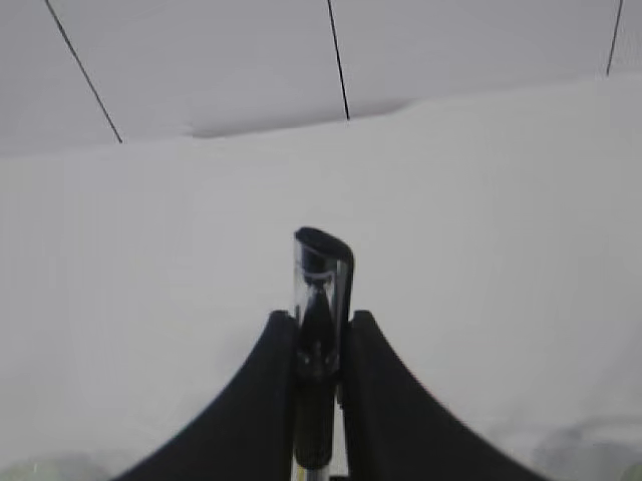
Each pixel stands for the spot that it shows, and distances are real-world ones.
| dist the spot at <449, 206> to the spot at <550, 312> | 17.8cm. |
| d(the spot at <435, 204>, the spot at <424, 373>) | 23.1cm. |
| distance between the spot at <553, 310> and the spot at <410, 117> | 39.5cm. |
